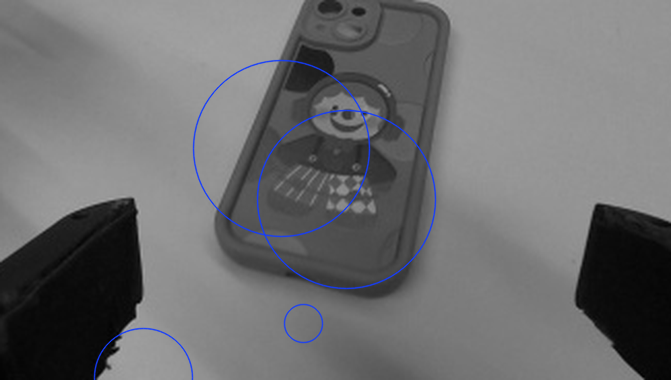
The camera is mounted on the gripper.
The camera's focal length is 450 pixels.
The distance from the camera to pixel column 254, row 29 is 23.5 centimeters.
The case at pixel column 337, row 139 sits 18.8 centimeters from the camera.
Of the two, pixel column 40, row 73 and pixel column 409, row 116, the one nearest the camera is pixel column 409, row 116.
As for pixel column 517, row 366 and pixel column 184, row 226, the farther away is pixel column 184, row 226.
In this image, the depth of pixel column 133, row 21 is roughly 24.1 centimeters.
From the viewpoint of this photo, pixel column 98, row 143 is 20.1 centimeters away.
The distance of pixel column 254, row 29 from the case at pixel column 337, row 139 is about 9.1 centimeters.
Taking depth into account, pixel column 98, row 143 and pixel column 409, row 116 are 14.2 centimeters apart.
